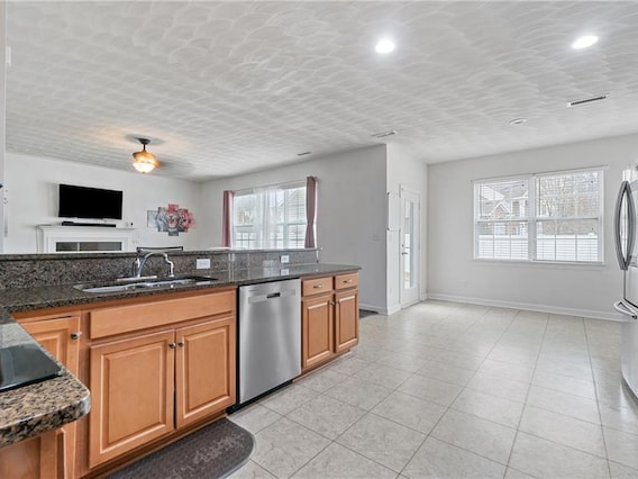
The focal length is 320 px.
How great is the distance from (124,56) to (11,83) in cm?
138

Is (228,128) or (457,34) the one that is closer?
(457,34)

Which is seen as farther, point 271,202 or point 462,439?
point 271,202

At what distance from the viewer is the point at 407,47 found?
2.47m

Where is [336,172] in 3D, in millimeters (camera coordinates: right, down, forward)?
(294, -1149, 5507)

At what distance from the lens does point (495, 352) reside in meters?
3.31

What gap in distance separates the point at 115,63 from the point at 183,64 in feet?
1.87

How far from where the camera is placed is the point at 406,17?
2138mm

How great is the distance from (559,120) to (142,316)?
4.89 metres

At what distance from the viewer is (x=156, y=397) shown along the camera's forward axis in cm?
170

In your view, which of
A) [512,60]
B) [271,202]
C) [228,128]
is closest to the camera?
[512,60]

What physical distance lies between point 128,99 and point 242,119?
1.21m

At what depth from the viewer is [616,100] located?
342cm

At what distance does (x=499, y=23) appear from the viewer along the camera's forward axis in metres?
2.20

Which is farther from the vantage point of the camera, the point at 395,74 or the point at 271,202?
the point at 271,202

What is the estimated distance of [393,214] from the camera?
5.03m

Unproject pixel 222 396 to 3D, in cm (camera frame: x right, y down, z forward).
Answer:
(-61, 100, 202)

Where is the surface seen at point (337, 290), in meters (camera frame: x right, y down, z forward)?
(0.17, 0.48, 2.99)

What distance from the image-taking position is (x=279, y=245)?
6.64 m

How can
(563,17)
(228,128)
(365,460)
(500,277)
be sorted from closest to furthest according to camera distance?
(365,460) < (563,17) < (228,128) < (500,277)

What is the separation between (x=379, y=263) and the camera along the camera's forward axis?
4963mm

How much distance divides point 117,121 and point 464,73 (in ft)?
13.1

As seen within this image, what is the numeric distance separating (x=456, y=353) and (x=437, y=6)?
298 centimetres
